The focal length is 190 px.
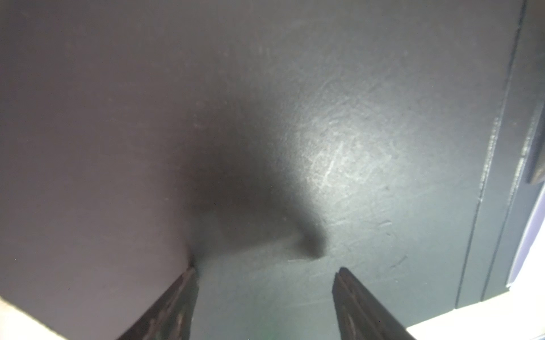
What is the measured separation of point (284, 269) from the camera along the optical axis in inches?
4.07

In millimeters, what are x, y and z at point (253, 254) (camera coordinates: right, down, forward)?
(-6, 40, 96)

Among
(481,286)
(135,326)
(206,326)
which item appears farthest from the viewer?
(481,286)

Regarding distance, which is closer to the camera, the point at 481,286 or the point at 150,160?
the point at 150,160

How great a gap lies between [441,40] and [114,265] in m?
0.157

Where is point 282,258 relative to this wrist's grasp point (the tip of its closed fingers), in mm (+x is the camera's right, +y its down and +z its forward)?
(10, -7, 6)

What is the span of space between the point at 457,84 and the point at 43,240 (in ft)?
0.575

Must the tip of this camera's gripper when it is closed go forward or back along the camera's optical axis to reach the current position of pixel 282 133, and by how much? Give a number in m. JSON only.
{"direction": "back", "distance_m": 0.021}

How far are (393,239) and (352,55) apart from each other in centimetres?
9.4

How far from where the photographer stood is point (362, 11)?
0.200ft

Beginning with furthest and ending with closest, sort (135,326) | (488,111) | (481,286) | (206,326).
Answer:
1. (481,286)
2. (206,326)
3. (488,111)
4. (135,326)

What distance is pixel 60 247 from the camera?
78 millimetres

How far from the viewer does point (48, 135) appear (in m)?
0.062

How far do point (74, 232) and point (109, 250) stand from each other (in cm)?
1.4

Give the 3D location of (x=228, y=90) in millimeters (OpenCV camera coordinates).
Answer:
(-13, -25, 64)

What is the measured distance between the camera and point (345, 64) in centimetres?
6.6

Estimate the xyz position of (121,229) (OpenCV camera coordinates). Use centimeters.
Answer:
(-6.0, 2.3, 7.9)

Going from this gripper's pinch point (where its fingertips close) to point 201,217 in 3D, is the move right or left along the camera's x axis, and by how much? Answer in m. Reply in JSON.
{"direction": "left", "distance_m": 0.027}

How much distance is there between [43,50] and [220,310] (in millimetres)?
126

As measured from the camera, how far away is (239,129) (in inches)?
2.76

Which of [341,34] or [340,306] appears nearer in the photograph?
[341,34]

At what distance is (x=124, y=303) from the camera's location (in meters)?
0.096

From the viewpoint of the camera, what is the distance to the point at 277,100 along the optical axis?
0.223 feet

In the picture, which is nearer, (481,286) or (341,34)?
(341,34)

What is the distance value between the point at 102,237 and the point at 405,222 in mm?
146

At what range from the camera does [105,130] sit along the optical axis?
64 millimetres

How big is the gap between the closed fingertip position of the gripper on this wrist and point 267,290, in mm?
20
